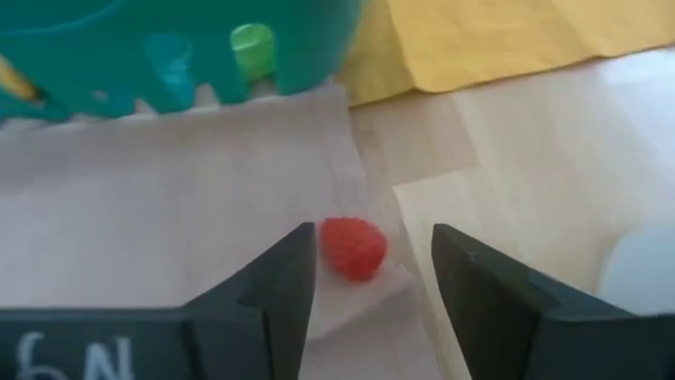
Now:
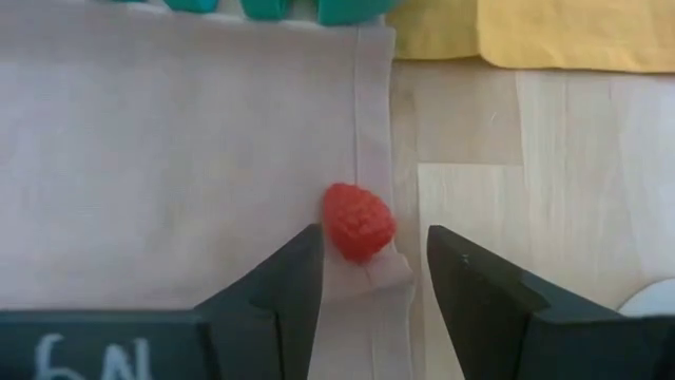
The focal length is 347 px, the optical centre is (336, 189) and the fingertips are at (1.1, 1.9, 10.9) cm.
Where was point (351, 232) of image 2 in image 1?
[349, 255]
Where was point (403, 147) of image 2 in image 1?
[377, 176]
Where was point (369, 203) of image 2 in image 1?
[359, 227]
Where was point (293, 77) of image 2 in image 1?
[269, 144]
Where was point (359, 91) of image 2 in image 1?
[327, 140]
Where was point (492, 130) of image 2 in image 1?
[445, 143]
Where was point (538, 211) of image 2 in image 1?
[505, 201]
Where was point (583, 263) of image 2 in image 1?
[560, 241]
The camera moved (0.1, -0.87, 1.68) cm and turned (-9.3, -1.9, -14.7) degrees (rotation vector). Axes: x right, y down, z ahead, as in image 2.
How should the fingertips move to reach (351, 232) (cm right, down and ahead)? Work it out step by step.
Same point in image 1: (349, 255)
Lens distortion: small
Without the rotation = (349, 255) rotated by (9.3, 1.9, 14.7) degrees = (350, 201)
Disparity in y = 201 - 232 = -31 px
Pixels from centre = 201 - 189 = 12 px
Depth = (focal length * move down - pixels from centre * move ahead) / disparity = (347 * (-0.87) - 12 * 1.68) / (-31) = (-301.89 - 20.16) / (-31) = -322.05 / (-31) = 10.4 cm
Right of the camera = (x - centre x) * depth / focal length = (351 - 336) * 10.4 / 347 = 0.4 cm
Down from the camera = (y - centre y) * depth / focal length = (232 - 189) * 10.4 / 347 = 1.3 cm
From the fingertips = (right, down, depth) - fingertips = (0.4, 1.3, 10.4) - (1.1, 1.9, 10.9) = (-0.7, -0.6, -0.5) cm
Between the fingers? yes
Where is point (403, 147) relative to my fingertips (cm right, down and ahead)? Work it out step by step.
Same point in image 1: (377, 176)
Lens distortion: small
Without the rotation = (377, 176) rotated by (9.3, 1.9, 14.7) degrees = (399, 132)
Disparity in y = 132 - 147 = -15 px
Pixels from centre = 132 - 189 = -57 px
Depth = (focal length * move down - pixels from centre * move ahead) / disparity = (347 * (-0.87) - (-57) * 1.68) / (-15) = (-301.89 - (-95.76)) / (-15) = -206.13 / (-15) = 13.7 cm
Right of the camera = (x - centre x) * depth / focal length = (403 - 336) * 13.7 / 347 = 2.6 cm
Down from the camera = (y - centre y) * depth / focal length = (147 - 189) * 13.7 / 347 = -1.7 cm
From the fingertips = (right, down, depth) - fingertips = (2.6, -1.7, 13.7) - (1.1, 1.9, 10.9) = (1.5, -3.6, 2.8) cm
Between the fingers? no
